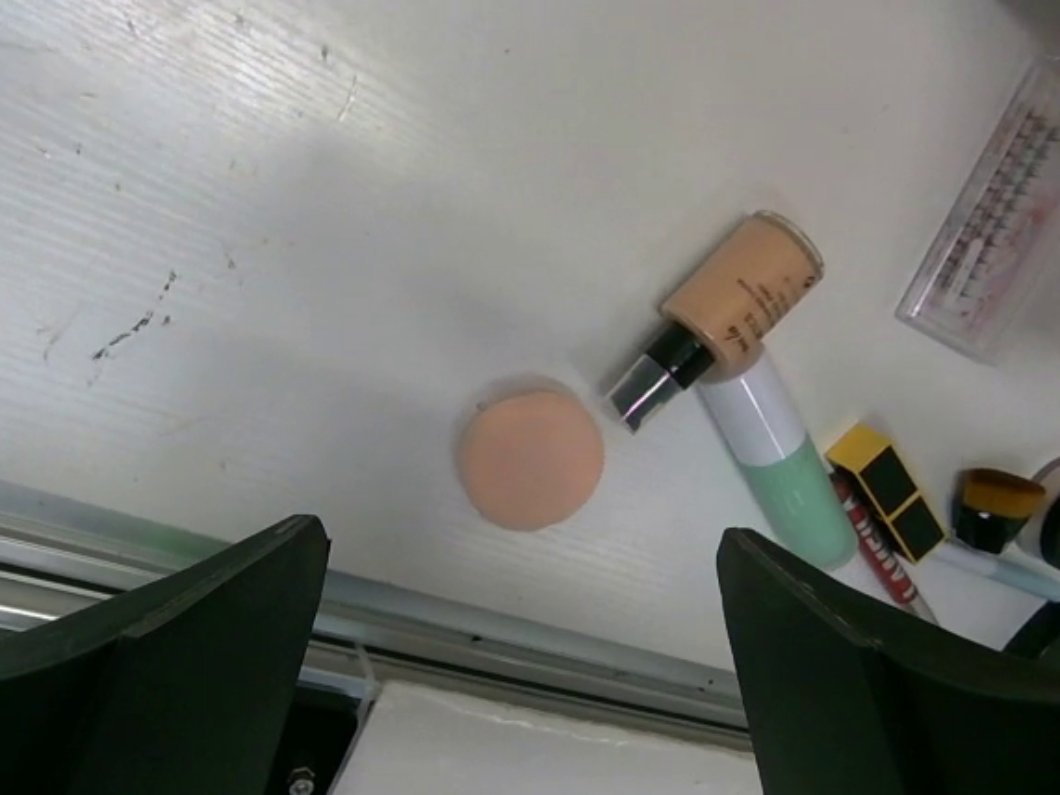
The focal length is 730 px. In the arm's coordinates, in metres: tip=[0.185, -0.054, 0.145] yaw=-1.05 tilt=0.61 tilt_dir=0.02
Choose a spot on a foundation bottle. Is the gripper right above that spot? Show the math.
Foundation bottle: at (736, 307)
Going straight down, the gripper lands at: (417, 372)
Gap right in the picture ≈ 0.111 m
Gap up in the picture ≈ 0.025 m
Picture right, in the arm's axes = (cos(yaw), sin(yaw)) = (cos(-1.05), sin(-1.05)) = (0.498, -0.867)
Picture up, in the arm's axes = (-sin(yaw), cos(yaw)) = (0.867, 0.498)
Move = gap right × picture right + gap up × picture up = 0.111 × (0.498, -0.867) + 0.025 × (0.867, 0.498) = (0.077, -0.084) m
Target = tip + move = (0.185, -0.054) + (0.077, -0.084) = (0.262, -0.138) m
Length of the move = √(0.077² + (-0.084)²) = 0.114 m
Lined up (within 0.02 m)? 0.114 ≥ 0.02, so no
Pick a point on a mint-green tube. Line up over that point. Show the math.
Mint-green tube: at (778, 472)
Going straight down, the gripper lands at: (417, 372)
Gap right in the picture ≈ 0.143 m
Gap up in the picture ≈ -0.046 m
Picture right, in the arm's axes = (cos(yaw), sin(yaw)) = (cos(-1.05), sin(-1.05)) = (0.498, -0.867)
Picture up, in the arm's axes = (-sin(yaw), cos(yaw)) = (0.867, 0.498)
Move = gap right × picture right + gap up × picture up = 0.143 × (0.498, -0.867) + (-0.046) × (0.867, 0.498) = (0.031, -0.147) m
Target = tip + move = (0.185, -0.054) + (0.031, -0.147) = (0.216, -0.201) m
Length of the move = √(0.031² + (-0.147)²) = 0.150 m
Lined up before the move (within 0.02 m)? 0.150 ≥ 0.02, so no
